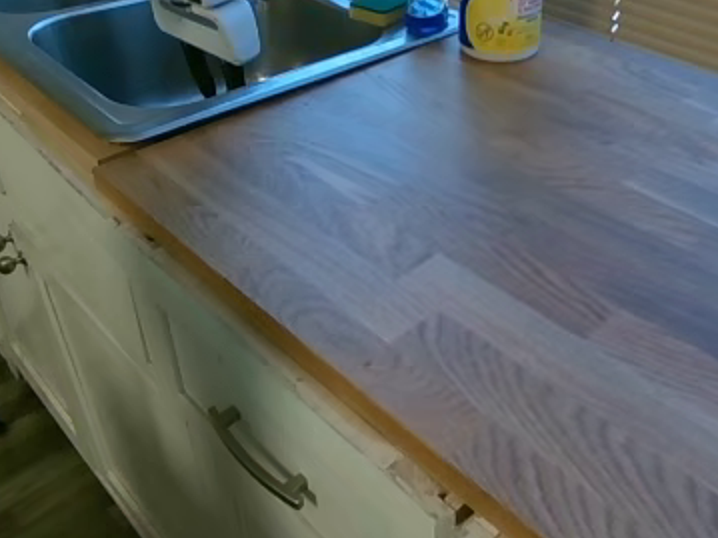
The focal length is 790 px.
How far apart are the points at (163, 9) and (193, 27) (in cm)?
7.2
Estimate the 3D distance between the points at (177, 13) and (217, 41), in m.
0.091
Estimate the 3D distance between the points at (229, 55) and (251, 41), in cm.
3.3
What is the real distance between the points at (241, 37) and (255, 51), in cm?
2.7
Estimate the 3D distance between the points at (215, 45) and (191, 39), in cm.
6.2
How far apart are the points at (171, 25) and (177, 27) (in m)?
0.016
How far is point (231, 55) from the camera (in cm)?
96.7
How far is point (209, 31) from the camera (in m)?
0.981
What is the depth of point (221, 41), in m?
0.970
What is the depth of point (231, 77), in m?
1.026
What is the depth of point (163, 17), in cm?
105.9
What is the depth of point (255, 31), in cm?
96.6
